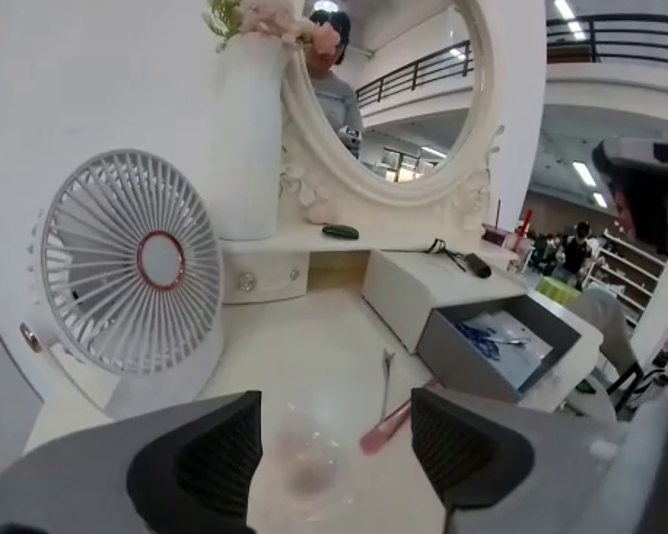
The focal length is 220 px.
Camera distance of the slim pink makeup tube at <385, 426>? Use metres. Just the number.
0.154

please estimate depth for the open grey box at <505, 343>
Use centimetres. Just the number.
25.0

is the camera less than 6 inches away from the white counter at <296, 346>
no

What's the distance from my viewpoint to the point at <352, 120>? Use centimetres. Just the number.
93.4

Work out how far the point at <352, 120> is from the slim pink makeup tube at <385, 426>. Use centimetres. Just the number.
113.4

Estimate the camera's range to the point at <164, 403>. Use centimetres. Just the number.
12.4

